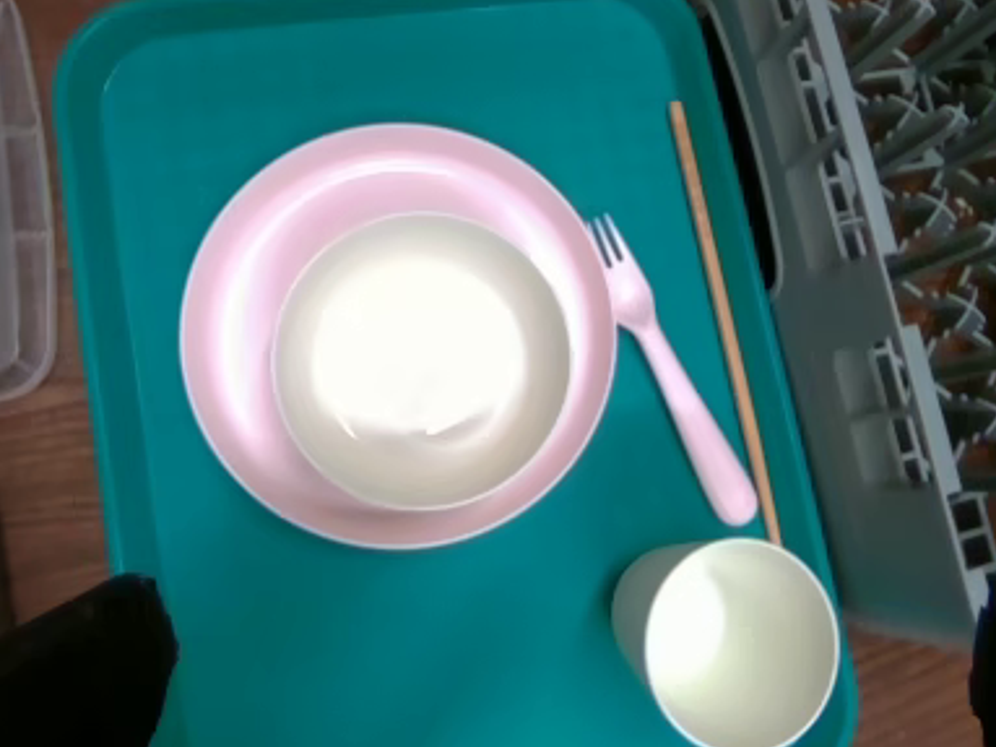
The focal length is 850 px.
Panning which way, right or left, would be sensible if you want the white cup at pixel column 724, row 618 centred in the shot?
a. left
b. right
b. right

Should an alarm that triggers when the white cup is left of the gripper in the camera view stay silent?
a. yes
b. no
a. yes

